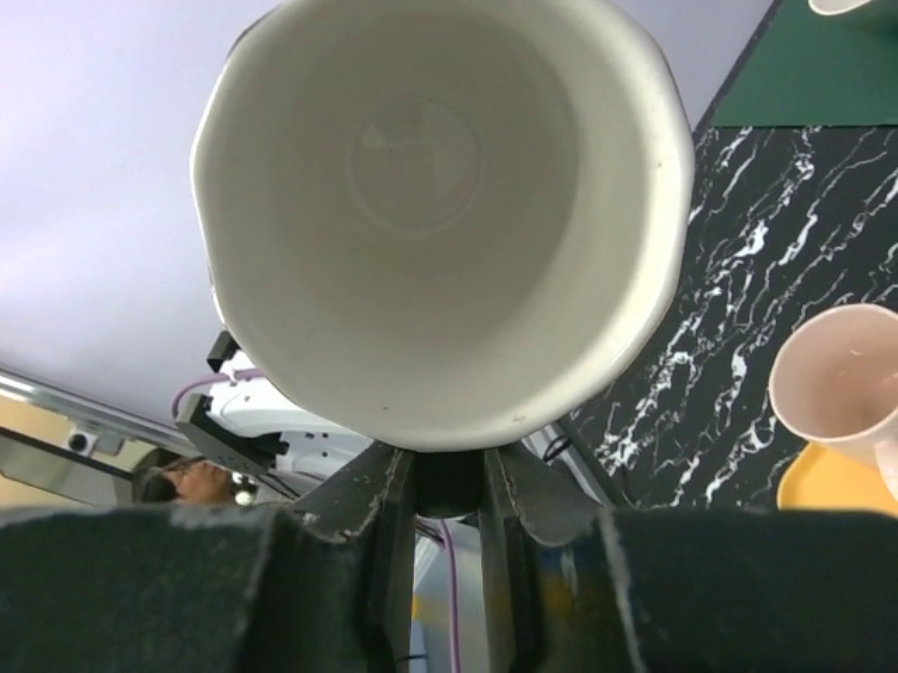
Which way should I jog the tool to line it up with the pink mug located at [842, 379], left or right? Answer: right
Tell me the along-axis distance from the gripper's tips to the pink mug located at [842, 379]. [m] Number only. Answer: 0.13
